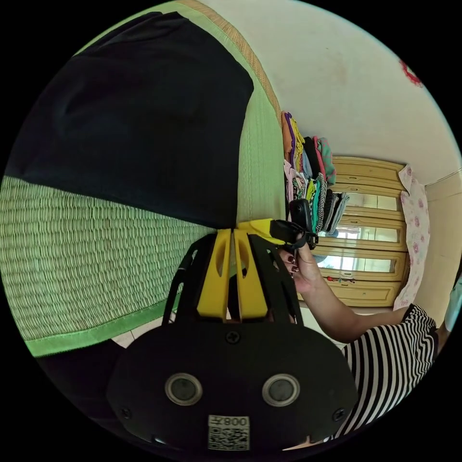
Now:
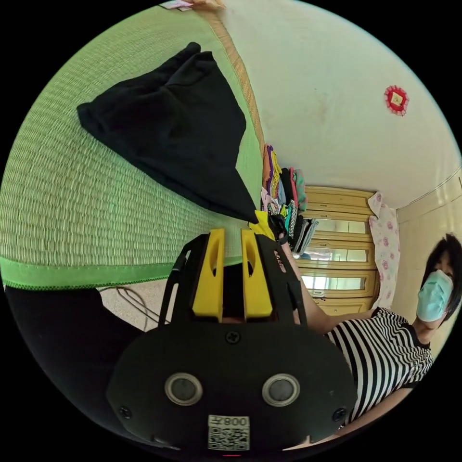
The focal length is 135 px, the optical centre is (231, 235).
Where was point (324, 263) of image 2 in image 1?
[352, 241]
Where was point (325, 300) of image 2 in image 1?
[354, 282]
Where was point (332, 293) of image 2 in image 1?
[360, 275]
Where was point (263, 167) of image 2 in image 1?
[284, 137]
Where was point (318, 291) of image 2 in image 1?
[347, 272]
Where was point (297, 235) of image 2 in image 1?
[327, 212]
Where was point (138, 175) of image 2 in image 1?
[66, 204]
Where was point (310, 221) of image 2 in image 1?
[340, 195]
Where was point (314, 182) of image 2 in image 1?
[341, 151]
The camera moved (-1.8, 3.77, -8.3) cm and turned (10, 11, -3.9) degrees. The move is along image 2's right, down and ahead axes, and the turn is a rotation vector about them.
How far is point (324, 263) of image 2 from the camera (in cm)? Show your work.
Same point in image 1: (352, 241)
Lens distortion: too large to triangulate
Depth by eye ~ 147.1 cm
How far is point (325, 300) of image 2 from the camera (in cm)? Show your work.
Same point in image 1: (354, 282)
Lens distortion: too large to triangulate
Depth by eye ~ 139.2 cm
